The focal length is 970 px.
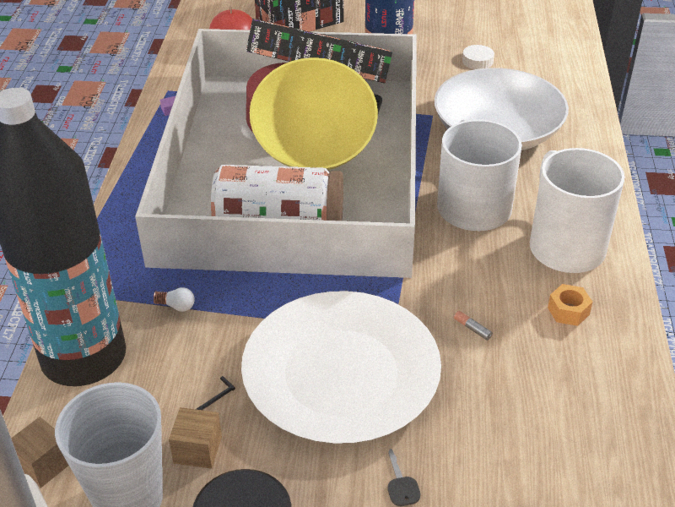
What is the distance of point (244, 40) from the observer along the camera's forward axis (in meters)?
1.336

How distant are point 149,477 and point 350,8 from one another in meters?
0.938

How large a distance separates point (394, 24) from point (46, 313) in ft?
2.245

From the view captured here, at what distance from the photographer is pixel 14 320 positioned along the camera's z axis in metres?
2.135

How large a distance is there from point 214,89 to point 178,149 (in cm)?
17.2

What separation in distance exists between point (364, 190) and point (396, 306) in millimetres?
216

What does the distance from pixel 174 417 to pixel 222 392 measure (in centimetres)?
5.2

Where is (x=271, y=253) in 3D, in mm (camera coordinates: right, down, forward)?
(-73, 0, 1063)

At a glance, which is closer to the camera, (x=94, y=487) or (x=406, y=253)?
(x=94, y=487)

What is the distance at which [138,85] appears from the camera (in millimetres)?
2829

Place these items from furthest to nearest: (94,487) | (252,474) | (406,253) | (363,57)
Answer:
(363,57), (406,253), (252,474), (94,487)

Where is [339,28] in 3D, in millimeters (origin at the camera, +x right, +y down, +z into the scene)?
(3, -345, 1481)

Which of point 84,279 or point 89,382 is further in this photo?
point 89,382

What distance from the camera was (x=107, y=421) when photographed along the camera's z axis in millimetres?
845

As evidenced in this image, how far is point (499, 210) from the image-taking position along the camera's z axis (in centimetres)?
111.9

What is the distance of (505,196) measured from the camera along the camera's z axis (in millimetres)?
1110

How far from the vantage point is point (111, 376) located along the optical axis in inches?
38.32

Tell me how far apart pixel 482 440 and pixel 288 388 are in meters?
0.194

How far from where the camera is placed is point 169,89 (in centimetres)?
136.0

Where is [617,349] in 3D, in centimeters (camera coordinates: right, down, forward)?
(28.8, 9.9, 99.5)

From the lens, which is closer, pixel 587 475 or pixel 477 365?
pixel 587 475

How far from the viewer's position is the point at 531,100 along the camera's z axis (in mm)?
1299

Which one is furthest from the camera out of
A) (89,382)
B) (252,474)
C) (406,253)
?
(406,253)
